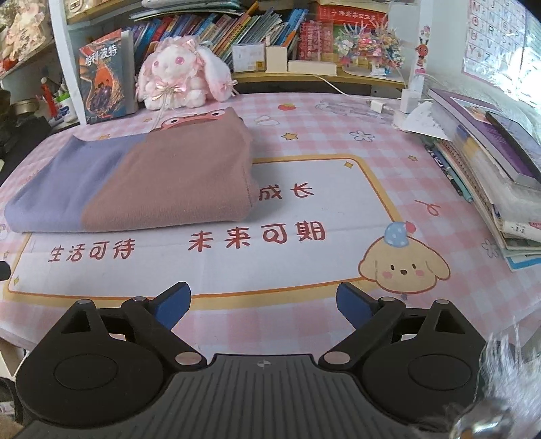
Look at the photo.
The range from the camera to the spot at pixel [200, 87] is 46.1 cm.
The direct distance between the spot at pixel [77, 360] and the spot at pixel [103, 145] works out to 43.0 cm.
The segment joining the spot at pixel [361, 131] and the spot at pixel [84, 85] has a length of 66.7 cm.
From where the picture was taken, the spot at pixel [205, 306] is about 19.0 cm away.
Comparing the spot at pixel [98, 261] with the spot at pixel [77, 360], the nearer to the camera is the spot at pixel [77, 360].
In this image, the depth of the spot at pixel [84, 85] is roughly 45.5 cm.
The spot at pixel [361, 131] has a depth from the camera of 38.9 cm.
